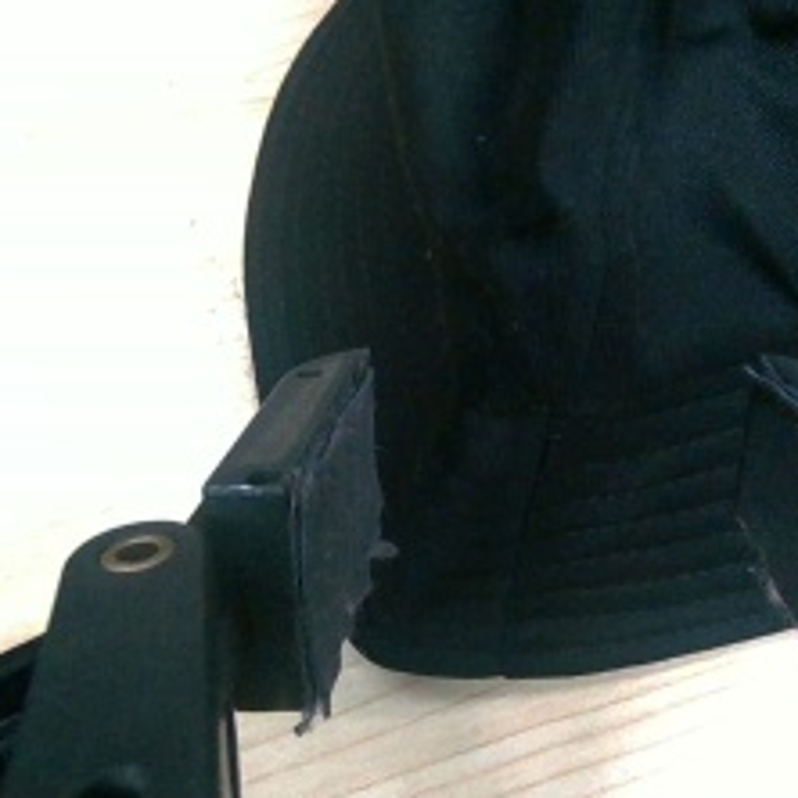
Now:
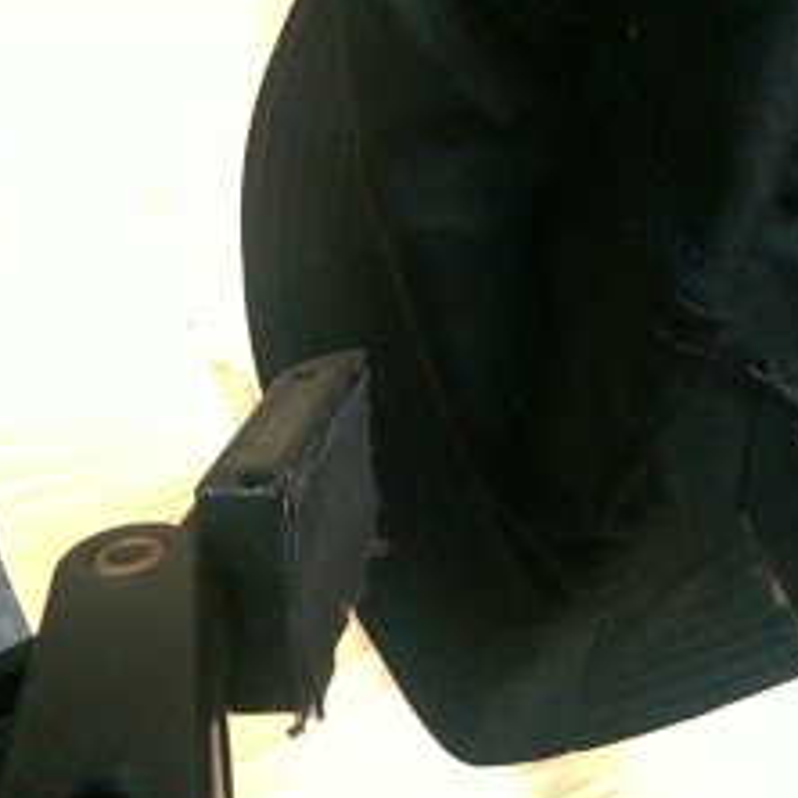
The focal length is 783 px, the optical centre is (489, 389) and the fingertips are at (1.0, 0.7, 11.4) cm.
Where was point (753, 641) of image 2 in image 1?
[720, 603]
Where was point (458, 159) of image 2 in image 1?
out of view
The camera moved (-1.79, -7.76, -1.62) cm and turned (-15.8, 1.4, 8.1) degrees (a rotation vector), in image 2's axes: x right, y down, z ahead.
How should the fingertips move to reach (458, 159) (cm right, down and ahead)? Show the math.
In image 1: out of view, so can't triangulate
Estimated depth ≈ 12.9 cm
Right of the camera = (x - centre x) × depth / focal length = (458 - 489) × 12.9 / 783 = -0.5 cm
Down from the camera = (y - centre y) × depth / focal length = (159 - 389) × 12.9 / 783 = -3.8 cm
Offset = (right, down, depth) - fingertips = (-0.5, -3.8, 12.9) - (1.0, 0.7, 11.4) = (-1.5, -4.5, 1.5) cm
Between the fingers? no
